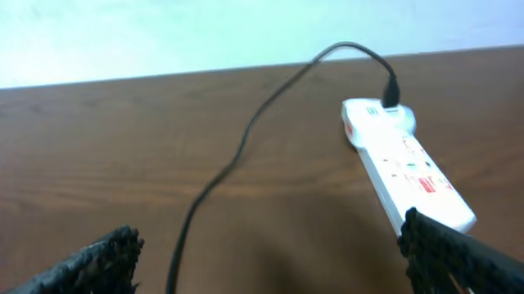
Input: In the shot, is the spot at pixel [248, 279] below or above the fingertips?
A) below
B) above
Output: A
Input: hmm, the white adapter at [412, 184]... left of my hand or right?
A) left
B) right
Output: B
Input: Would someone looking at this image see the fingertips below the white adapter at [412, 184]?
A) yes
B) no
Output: A
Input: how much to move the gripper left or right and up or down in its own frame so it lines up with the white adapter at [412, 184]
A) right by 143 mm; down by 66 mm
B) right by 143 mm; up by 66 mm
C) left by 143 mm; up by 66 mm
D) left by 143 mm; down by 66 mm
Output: A
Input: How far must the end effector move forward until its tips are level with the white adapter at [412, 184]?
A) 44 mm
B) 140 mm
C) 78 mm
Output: B
